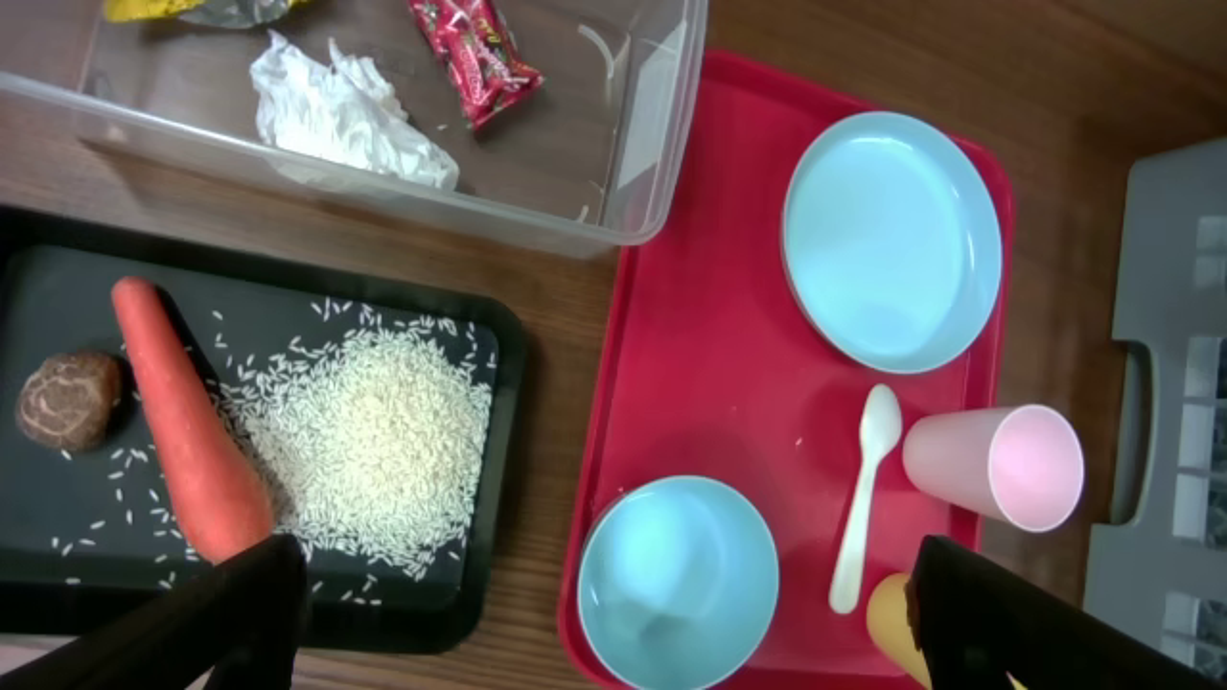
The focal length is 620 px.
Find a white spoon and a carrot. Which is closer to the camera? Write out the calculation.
White spoon: pixel (884, 414), depth ≈ 43.6 cm
Carrot: pixel (219, 497), depth ≈ 29.3 cm
Depths: 29.3 < 43.6
Closer to the camera: carrot
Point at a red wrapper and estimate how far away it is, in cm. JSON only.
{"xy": [463, 27], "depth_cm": 35.0}
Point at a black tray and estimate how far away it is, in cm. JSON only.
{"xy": [66, 257], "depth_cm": 31.2}
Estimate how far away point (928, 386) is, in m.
0.46
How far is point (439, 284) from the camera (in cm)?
36.6
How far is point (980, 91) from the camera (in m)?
0.49
